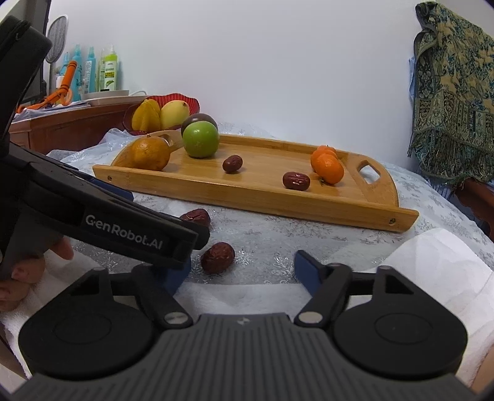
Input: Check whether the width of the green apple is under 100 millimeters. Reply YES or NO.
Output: YES.
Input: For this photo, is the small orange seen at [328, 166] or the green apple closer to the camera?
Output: The nearer one is the small orange.
